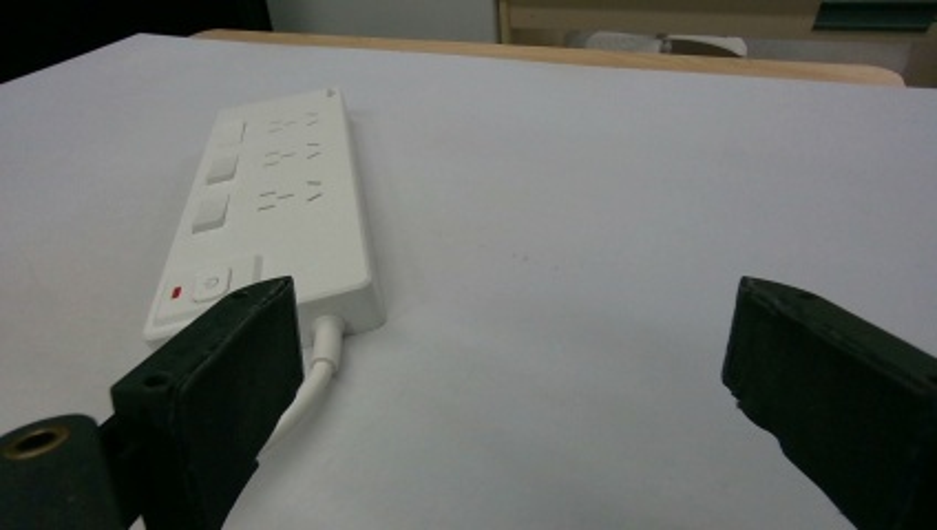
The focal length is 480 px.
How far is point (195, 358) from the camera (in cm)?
6.5
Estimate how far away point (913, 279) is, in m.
0.186
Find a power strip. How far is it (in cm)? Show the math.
Location: (270, 208)
Endpoints: (172, 245), (361, 208)
Span in the image = √((361 - 172)² + (245 - 208)²) = 193 px
True span ≈ 8.6 cm
Distance from the camera = focal length · true span / span in the image = 480 · 8.6 / 193 = 21.4 cm
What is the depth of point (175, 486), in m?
0.061
